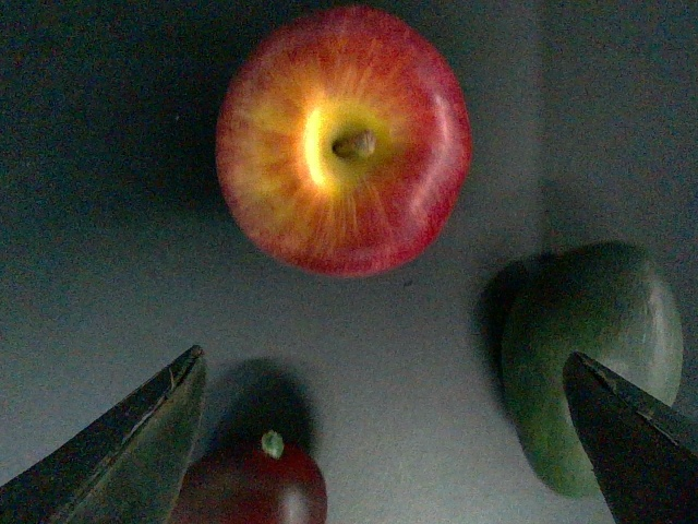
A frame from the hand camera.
lateral gap from the fingertips to the small dark-red fruit at (252,486)	left 4.1 cm
nearer to end effector the apple at (344,140) vs the green fruit at (592,310)	the apple
Image-frame vertical shift to point the jaws at the small dark-red fruit at (252,486)	down
the small dark-red fruit at (252,486) ahead of fingertips along the approach axis	1.6 cm
